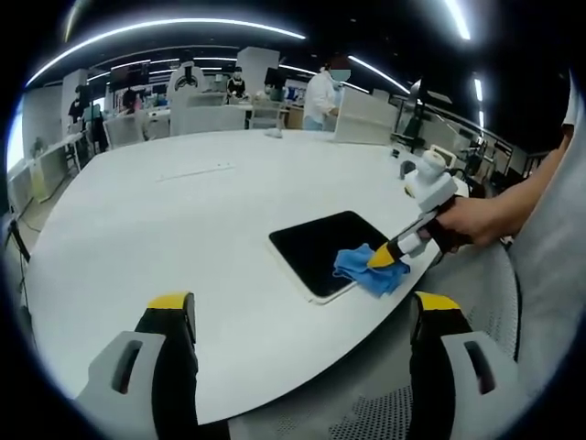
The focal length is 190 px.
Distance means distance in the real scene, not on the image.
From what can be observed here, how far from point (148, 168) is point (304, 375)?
0.793m

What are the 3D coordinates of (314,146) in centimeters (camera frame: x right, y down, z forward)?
(7.7, -39.2, 101.0)

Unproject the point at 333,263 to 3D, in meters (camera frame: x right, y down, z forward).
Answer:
(0.058, 0.079, 0.330)

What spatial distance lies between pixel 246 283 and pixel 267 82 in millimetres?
4399

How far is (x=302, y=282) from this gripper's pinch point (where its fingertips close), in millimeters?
174

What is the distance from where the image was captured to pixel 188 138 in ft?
2.973

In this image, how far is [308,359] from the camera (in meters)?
0.193

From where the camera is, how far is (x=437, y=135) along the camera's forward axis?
4525 millimetres

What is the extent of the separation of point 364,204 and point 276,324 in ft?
1.367

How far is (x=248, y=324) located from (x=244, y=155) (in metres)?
0.661

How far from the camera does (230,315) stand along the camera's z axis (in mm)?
226

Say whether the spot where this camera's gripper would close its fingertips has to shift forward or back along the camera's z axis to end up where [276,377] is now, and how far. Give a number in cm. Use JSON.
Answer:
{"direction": "forward", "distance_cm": 4.4}

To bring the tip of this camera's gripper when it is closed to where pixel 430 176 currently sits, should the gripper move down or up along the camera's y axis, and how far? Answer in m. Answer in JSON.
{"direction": "up", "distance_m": 0.108}

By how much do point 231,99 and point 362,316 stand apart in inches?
185.17

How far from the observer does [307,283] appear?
11.32 inches

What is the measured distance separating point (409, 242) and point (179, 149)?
948mm

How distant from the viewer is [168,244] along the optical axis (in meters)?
0.302

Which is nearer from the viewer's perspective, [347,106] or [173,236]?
[173,236]

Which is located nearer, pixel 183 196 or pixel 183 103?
pixel 183 196

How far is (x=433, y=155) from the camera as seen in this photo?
0.714 ft

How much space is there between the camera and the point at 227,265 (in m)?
0.296

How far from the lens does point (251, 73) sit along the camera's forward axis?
15.265ft

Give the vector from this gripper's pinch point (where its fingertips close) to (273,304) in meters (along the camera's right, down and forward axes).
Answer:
(-0.036, 0.072, 0.129)

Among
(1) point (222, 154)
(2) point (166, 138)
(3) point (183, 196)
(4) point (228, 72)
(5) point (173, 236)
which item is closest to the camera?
(5) point (173, 236)

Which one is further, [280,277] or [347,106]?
[347,106]

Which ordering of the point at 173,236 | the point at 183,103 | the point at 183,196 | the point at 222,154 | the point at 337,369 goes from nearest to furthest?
the point at 337,369, the point at 173,236, the point at 183,196, the point at 222,154, the point at 183,103

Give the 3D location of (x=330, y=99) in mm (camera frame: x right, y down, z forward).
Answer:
(252, -1005, 1417)
